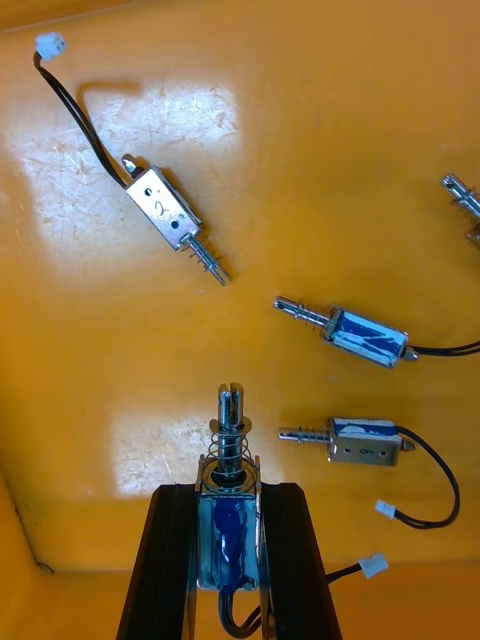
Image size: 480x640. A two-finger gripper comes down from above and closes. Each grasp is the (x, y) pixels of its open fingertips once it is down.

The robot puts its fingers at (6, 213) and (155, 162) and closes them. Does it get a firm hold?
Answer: No

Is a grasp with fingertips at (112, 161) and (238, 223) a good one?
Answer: No

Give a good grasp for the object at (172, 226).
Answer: [[155, 258], [224, 199]]

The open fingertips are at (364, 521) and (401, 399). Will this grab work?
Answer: Yes

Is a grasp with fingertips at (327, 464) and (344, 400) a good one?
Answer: Yes

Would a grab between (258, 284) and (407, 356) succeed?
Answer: Yes

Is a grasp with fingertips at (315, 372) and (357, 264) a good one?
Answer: Yes

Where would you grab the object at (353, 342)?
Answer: [[316, 358], [354, 279]]

